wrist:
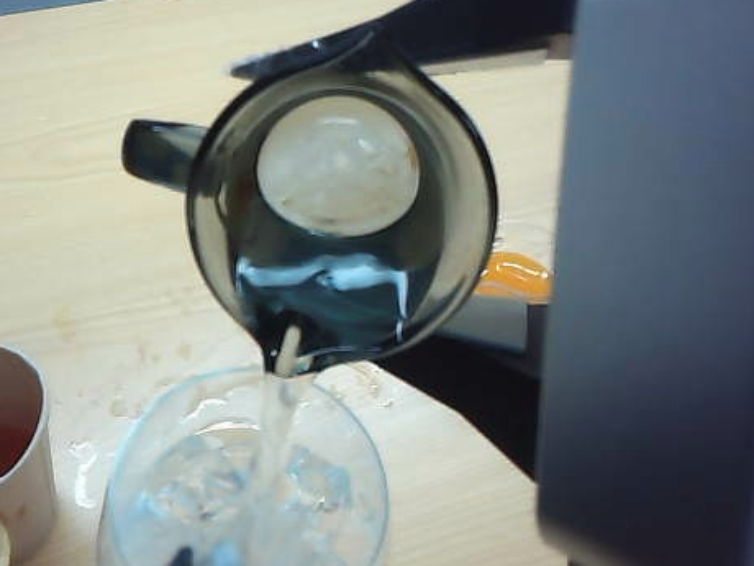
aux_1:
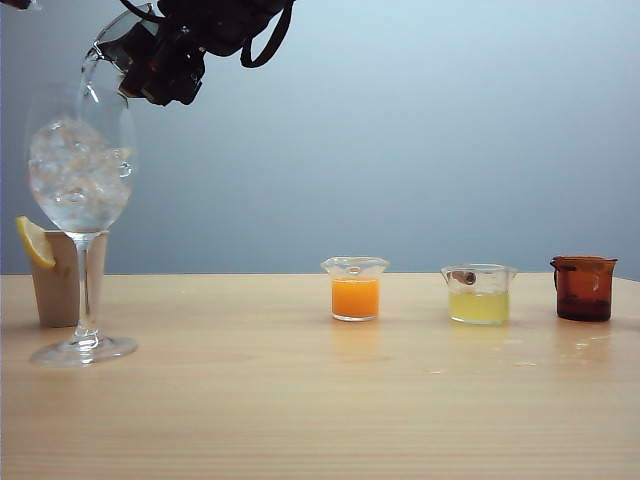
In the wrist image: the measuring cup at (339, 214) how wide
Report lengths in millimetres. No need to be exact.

59 mm

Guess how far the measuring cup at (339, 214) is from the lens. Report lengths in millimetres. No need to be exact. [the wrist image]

160 mm

